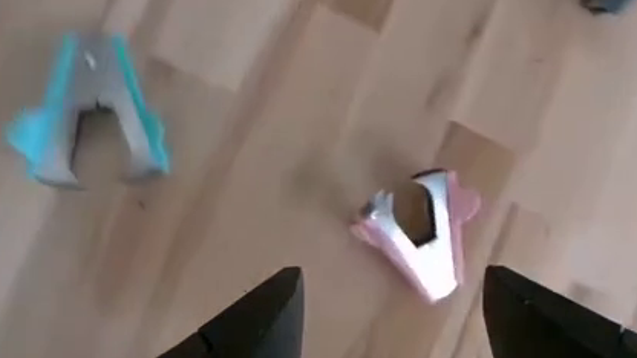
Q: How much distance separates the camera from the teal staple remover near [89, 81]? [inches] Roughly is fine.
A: around 7 in
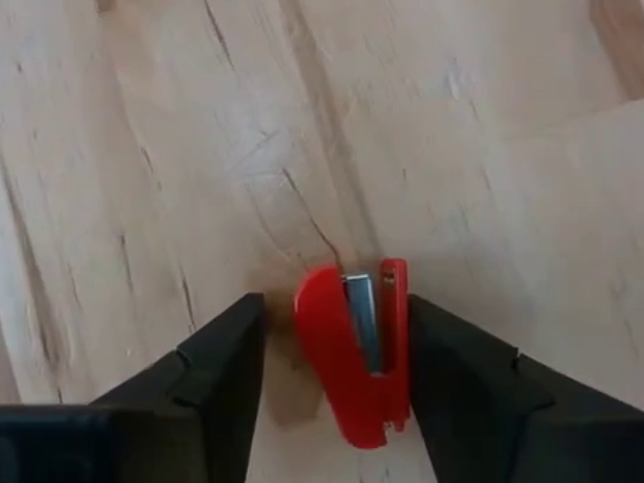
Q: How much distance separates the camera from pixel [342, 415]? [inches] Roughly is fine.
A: around 4 in
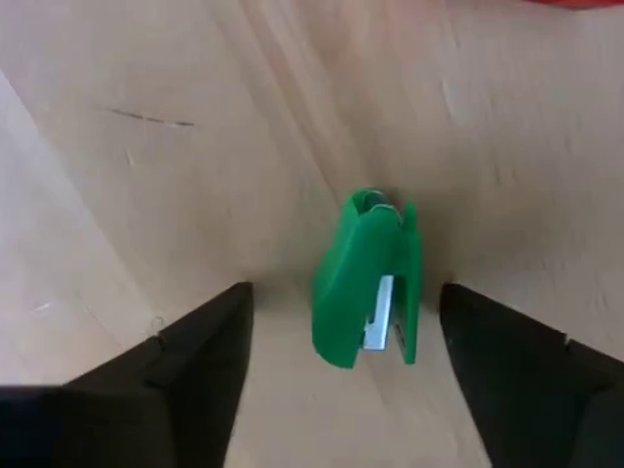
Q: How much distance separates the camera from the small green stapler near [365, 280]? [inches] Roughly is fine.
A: around 4 in
